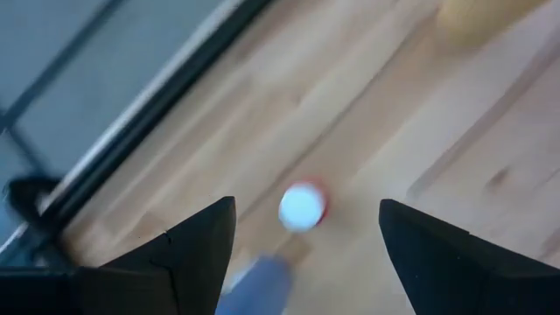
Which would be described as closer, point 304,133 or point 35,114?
point 304,133

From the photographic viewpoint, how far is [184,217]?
0.975 ft

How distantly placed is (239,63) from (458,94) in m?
0.22

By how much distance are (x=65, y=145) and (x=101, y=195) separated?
1.33 metres

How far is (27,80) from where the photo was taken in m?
1.41

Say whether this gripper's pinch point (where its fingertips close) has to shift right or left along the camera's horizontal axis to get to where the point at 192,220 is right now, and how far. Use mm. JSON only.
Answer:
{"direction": "left", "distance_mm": 37}

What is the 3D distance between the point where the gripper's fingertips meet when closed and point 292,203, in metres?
0.07

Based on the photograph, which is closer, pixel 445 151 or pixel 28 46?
pixel 445 151

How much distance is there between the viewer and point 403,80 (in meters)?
0.27

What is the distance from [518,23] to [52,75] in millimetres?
1785

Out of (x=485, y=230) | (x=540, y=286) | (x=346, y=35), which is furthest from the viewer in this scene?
(x=346, y=35)

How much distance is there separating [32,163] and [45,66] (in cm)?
48.2

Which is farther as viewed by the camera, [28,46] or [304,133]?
[28,46]

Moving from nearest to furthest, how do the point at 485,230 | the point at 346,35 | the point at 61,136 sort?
1. the point at 485,230
2. the point at 346,35
3. the point at 61,136

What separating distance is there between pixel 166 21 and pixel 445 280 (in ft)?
4.94

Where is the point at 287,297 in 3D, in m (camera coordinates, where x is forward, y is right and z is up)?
(0.266, 0.005, -0.129)

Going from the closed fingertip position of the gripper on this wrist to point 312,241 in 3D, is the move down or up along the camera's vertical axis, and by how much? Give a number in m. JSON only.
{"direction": "down", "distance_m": 0.059}

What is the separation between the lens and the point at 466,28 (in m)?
0.23

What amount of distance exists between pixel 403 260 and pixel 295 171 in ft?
0.64

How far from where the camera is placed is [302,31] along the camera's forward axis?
292 millimetres

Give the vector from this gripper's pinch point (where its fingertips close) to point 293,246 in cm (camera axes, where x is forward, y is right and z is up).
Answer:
(16.7, 0.1, -6.5)

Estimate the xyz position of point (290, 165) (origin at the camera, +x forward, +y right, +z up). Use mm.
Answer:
(283, 8, -6)

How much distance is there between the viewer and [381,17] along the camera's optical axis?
279mm

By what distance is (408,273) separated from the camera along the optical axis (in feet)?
0.29

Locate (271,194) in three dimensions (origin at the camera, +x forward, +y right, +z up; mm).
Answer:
(284, -11, -34)

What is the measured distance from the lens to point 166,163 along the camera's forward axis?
1.003 feet

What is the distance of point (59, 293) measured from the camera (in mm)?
36
